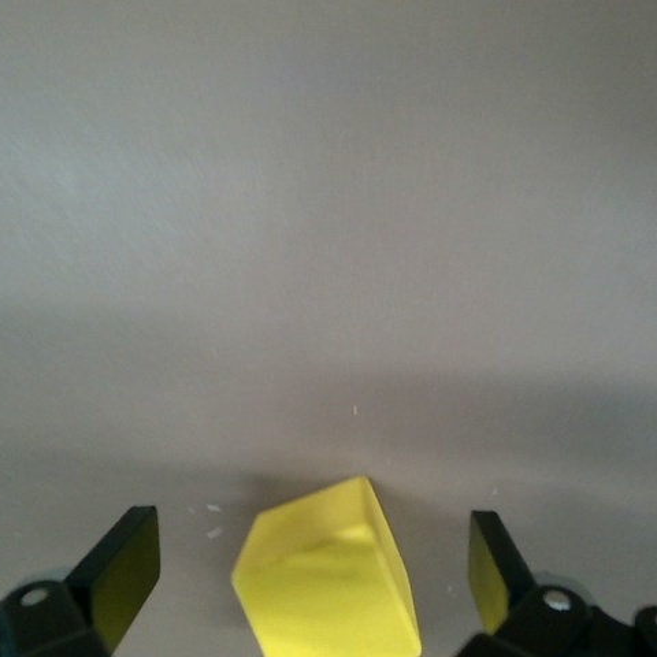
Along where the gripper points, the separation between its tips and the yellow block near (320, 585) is 0.01 m.
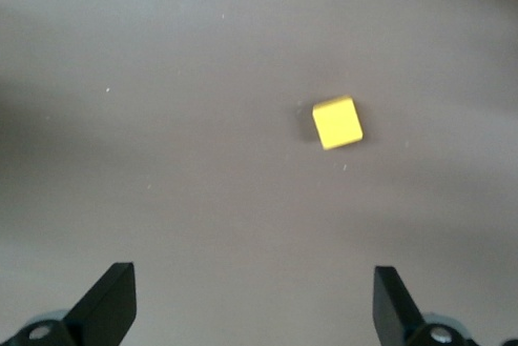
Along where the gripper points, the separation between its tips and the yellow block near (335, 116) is 0.34 m.
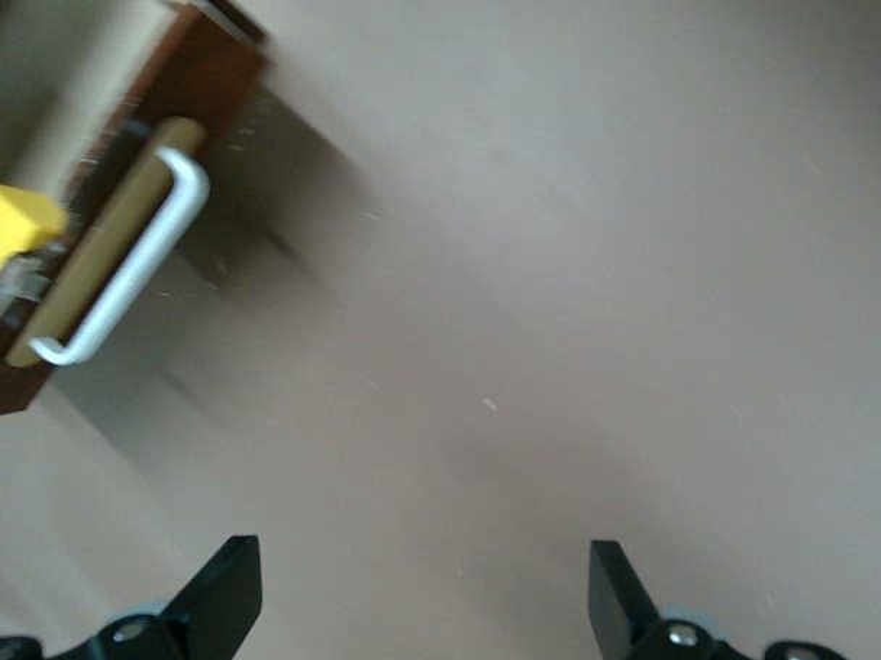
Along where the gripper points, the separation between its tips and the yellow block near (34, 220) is 0.20 m.
